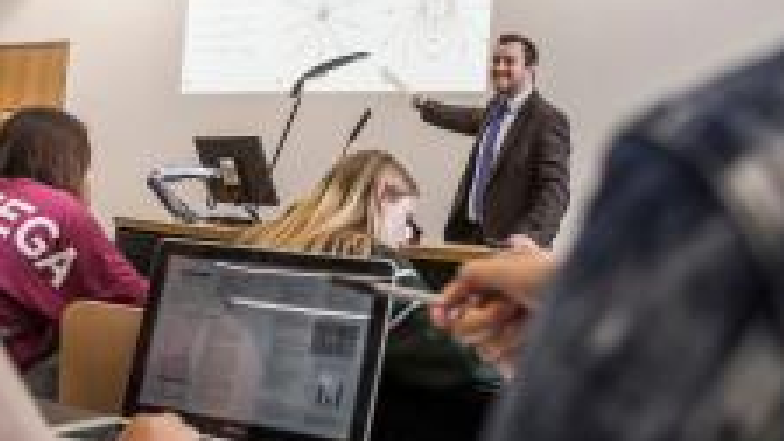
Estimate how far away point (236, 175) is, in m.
4.539
